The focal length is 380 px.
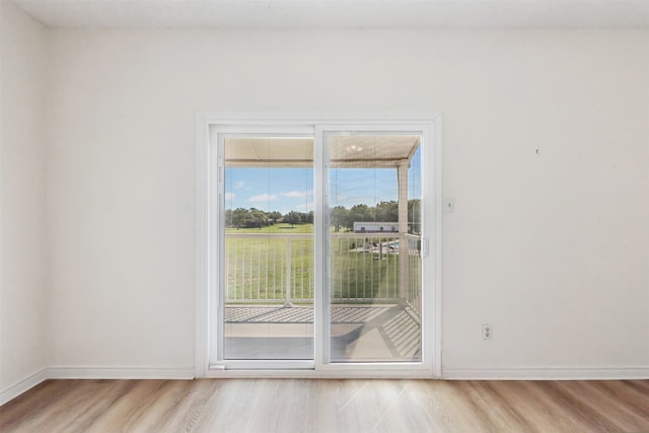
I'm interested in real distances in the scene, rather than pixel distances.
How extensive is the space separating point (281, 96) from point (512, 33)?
71.6 inches

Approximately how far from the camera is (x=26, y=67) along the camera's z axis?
2.69 metres

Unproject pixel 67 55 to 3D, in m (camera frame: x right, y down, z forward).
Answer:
(-1.96, -1.23, 2.87)

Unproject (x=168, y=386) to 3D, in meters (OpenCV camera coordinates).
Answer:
(-1.12, 1.22, 2.71)

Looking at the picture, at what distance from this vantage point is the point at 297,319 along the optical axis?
304cm

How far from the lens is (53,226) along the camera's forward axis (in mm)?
2867

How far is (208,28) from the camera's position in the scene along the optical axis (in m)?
2.86

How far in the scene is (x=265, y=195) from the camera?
303 cm

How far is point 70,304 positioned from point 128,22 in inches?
85.1

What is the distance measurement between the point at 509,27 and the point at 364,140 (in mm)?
1365

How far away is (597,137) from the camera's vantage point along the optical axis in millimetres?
2861

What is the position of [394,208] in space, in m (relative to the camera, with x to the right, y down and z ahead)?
(0.56, -0.06, 2.97)

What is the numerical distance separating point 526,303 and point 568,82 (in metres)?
1.71

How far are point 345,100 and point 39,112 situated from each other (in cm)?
228

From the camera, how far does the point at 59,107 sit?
2863mm

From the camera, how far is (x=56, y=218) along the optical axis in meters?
2.87

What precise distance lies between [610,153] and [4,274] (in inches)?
174

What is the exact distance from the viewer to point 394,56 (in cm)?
287
